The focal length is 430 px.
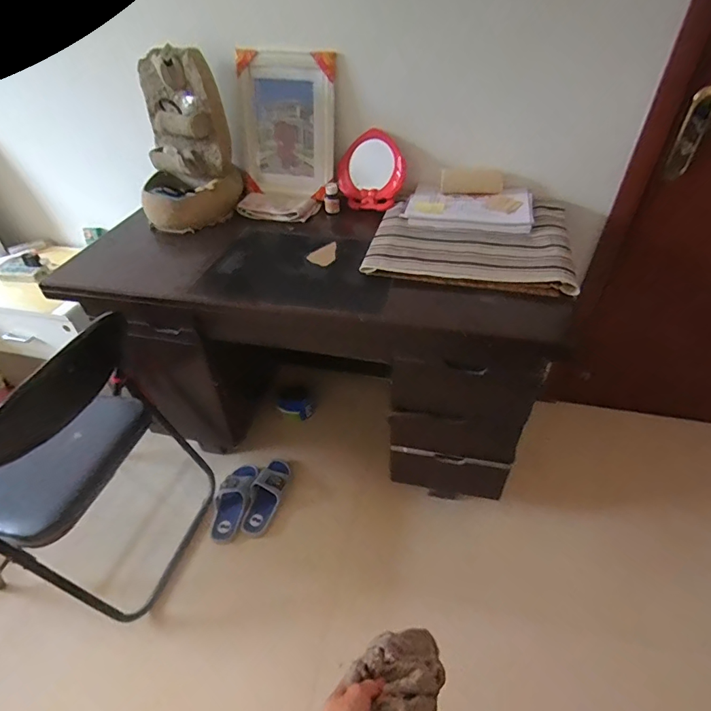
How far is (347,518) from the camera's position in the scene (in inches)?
53.26

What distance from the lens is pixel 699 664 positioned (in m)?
1.086

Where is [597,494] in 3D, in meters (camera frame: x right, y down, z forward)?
(0.790, 0.453, 1.405)

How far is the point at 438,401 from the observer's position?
102.1 cm

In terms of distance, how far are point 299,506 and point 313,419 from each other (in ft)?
1.106

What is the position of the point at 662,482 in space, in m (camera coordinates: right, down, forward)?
(1.000, 0.415, 1.403)

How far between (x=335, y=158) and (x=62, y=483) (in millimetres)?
1085

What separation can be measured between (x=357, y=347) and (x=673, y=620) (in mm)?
1132

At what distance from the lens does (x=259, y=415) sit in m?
1.559

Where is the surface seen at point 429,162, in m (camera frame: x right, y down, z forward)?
(0.195, -0.504, 1.126)

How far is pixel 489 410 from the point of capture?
39.93 inches

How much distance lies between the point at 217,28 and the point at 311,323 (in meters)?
1.062

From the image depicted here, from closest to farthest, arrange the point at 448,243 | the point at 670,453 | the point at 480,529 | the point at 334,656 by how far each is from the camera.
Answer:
1. the point at 448,243
2. the point at 334,656
3. the point at 480,529
4. the point at 670,453

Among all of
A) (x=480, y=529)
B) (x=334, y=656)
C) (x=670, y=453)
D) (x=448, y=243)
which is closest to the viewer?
(x=448, y=243)

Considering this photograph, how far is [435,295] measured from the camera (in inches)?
37.39

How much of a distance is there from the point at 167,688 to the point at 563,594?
1.065 metres

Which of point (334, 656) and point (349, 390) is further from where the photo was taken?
point (349, 390)

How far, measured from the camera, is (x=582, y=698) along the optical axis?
1098mm

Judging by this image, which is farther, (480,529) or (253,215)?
(480,529)

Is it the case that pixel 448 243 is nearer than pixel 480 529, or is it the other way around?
pixel 448 243

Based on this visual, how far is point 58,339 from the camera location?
4.649ft

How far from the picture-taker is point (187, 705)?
41.06 inches

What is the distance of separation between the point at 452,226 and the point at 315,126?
0.436 meters
